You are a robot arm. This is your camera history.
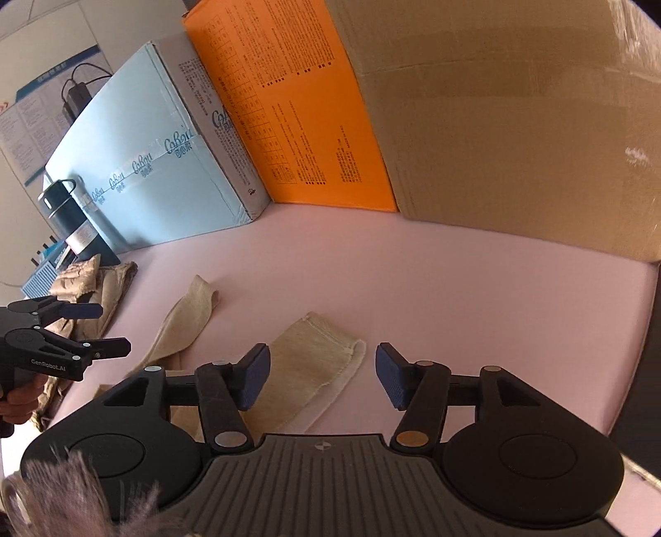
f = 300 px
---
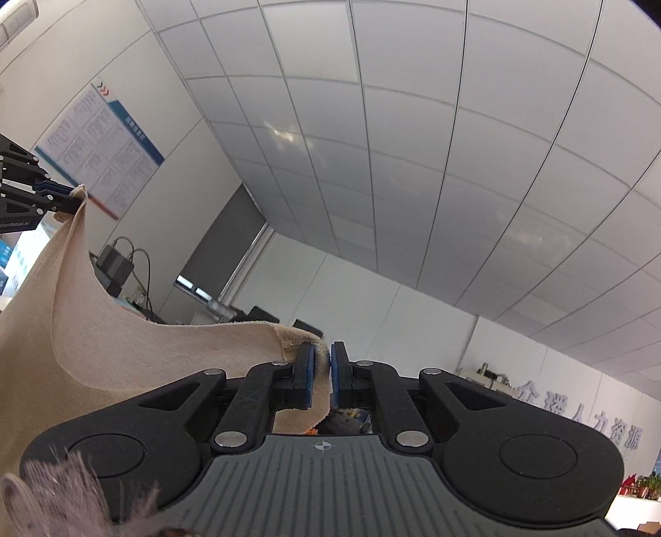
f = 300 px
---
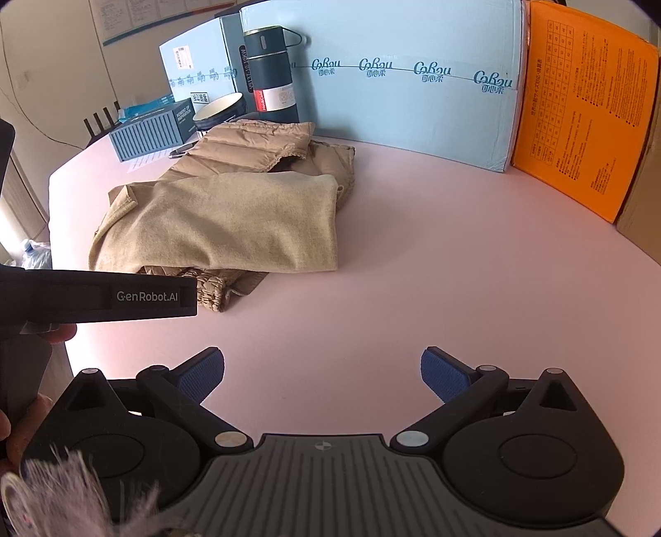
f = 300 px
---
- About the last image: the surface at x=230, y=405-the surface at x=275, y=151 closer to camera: surface at x=230, y=405
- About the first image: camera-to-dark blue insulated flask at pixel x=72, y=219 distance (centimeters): 43.2
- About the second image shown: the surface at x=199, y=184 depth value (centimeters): 324.1
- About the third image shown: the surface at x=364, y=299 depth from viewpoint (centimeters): 27.0
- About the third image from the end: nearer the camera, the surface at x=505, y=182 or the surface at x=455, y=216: surface at x=505, y=182
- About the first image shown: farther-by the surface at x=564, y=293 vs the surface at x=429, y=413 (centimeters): 9.6
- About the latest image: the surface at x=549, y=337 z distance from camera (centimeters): 21.2
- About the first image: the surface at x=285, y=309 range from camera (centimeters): 25.6
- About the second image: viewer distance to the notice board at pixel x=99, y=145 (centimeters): 192.2
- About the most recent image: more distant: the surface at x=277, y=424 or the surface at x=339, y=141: surface at x=339, y=141
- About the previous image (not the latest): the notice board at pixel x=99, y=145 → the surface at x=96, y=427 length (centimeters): 283.2
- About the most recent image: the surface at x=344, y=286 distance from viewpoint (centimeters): 28.4
